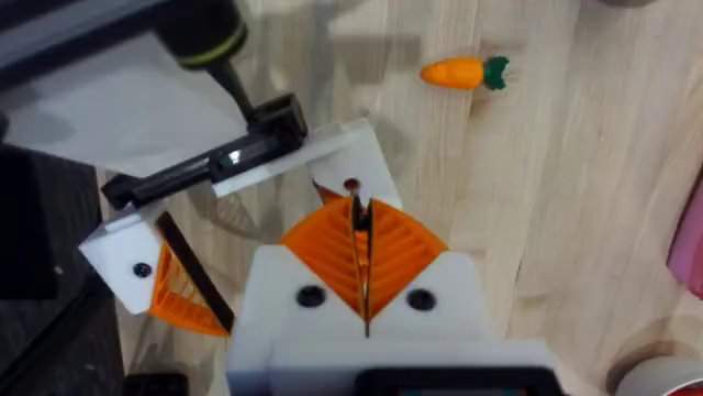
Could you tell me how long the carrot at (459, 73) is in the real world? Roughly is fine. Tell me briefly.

Maybe 0.07 metres.

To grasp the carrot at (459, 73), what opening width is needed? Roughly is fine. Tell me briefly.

Best guess: 0.03 metres.

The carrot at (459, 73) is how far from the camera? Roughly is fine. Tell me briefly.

Roughly 0.36 metres.

